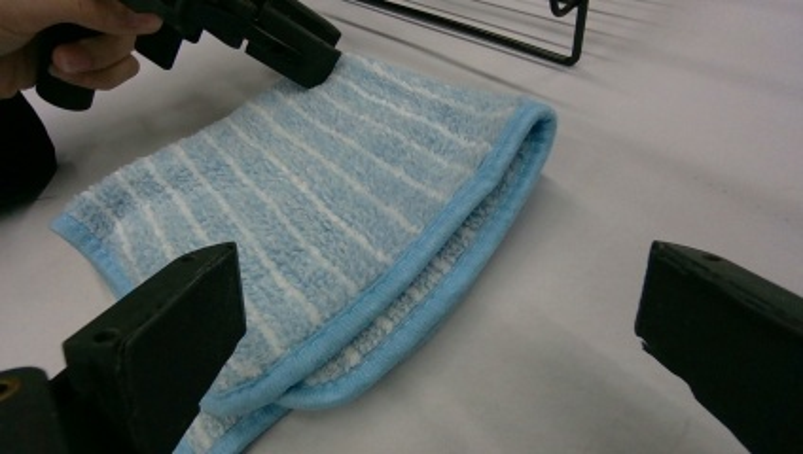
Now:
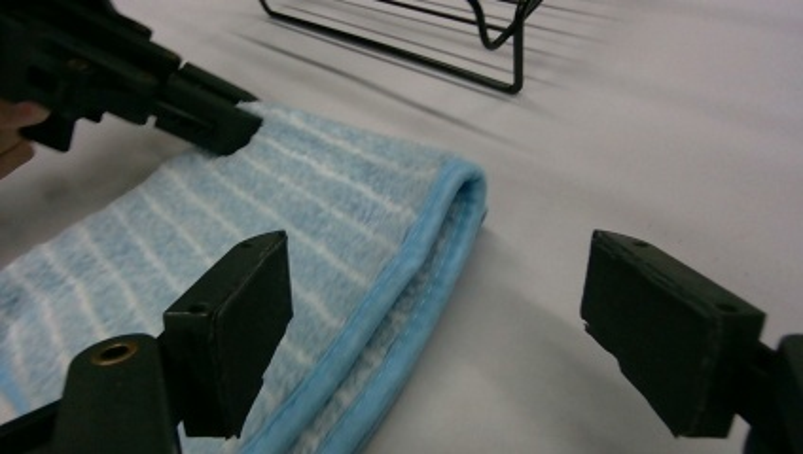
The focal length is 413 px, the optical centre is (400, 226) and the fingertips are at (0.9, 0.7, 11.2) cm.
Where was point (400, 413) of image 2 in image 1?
[461, 318]
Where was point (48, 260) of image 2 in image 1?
[149, 170]
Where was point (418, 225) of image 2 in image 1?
[494, 153]
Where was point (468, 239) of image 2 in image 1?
[536, 172]
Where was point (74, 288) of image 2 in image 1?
[172, 196]
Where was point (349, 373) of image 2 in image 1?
[420, 275]
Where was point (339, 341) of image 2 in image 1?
[417, 244]
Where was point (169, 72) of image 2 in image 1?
[264, 1]
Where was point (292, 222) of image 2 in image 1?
[373, 151]
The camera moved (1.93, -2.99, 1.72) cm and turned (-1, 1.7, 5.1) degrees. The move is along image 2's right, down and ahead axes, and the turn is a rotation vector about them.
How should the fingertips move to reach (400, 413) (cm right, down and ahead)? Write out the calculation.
Same point in image 1: (461, 318)
Lens distortion: small
Without the rotation = (461, 318) rotated by (1, -1.7, -5.1) degrees = (456, 305)
Parallax in y = 305 - 413 = -108 px
Pixels from centre = 305 - 226 = 79 px
Depth = (focal length · move down - pixels from centre · move ahead) / parallax = (413 · (-2.99) - 79 · 1.72) / (-108) = (-1234.87 - 135.88) / (-108) = -1370.75 / (-108) = 12.7 cm
Right of the camera = (x - centre x) · depth / focal length = (400 - 400) · 12.7 / 413 = 0.0 cm
Down from the camera = (y - centre y) · depth / focal length = (413 - 226) · 12.7 / 413 = 5.8 cm
Offset = (right, down, depth) - fingertips = (0.0, 5.8, 12.7) - (0.9, 0.7, 11.2) = (-0.9, 5.1, 1.5) cm
If I closed now, would that point be between the fingertips? no
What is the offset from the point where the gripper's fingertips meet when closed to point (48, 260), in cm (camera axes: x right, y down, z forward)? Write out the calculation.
Same point in image 1: (149, 170)
Lens distortion: small
Without the rotation = (149, 170) rotated by (1, -1.7, -5.1) degrees = (127, 185)
Parallax in x = 127 - 48 = 79 px
Pixels from centre = 127 - 400 = -273 px
Depth = (focal length · move right - pixels from centre · move ahead) / parallax = (413 · 1.93 - (-273) · 1.72) / 79 = (797.09 - (-469.56)) / 79 = 1266.65 / 79 = 16.0 cm
Right of the camera ≈ -13.8 cm
Down from the camera ≈ 1.3 cm
Offset = (right, down, depth) - fingertips = (-13.8, 1.3, 16.0) - (0.9, 0.7, 11.2) = (-14.7, 0.6, 4.8) cm
If I closed now, would that point be between the fingertips? no
